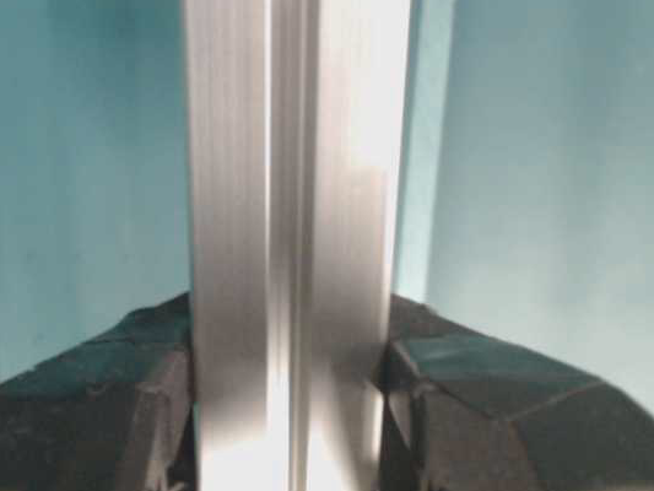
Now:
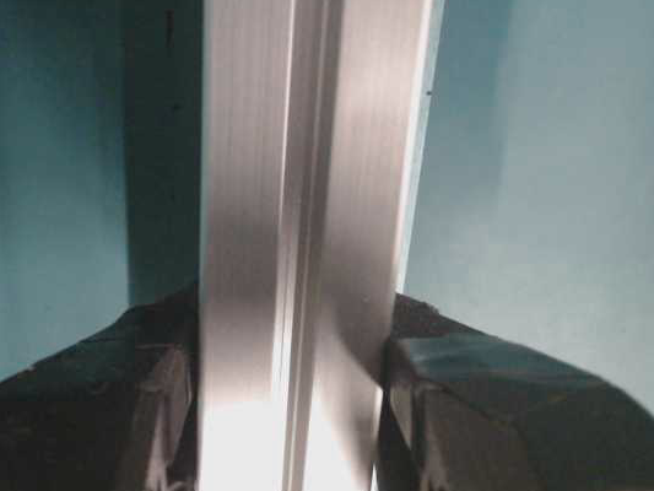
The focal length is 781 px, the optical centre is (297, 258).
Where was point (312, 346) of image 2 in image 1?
moved
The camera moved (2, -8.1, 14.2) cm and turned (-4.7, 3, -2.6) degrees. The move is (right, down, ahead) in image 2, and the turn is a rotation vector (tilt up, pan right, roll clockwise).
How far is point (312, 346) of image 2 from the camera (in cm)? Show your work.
Match in image 1: it moved, so can't triangulate
Estimated depth ≈ 11.8 cm
